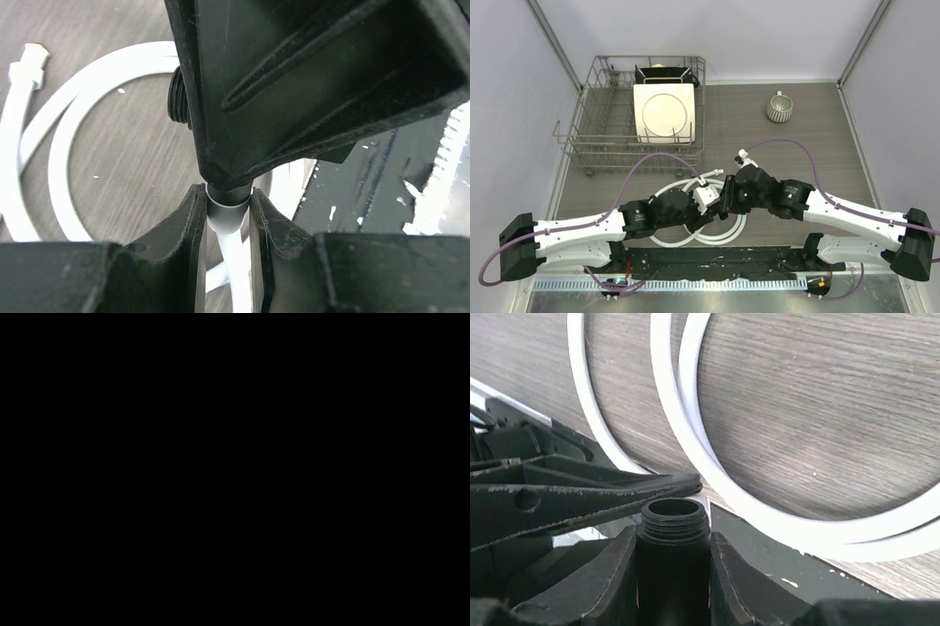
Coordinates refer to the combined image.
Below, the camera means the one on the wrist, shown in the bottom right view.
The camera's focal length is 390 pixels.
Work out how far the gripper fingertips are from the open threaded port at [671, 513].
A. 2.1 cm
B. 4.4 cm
A
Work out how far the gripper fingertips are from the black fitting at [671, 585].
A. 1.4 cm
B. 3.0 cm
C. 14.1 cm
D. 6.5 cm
B
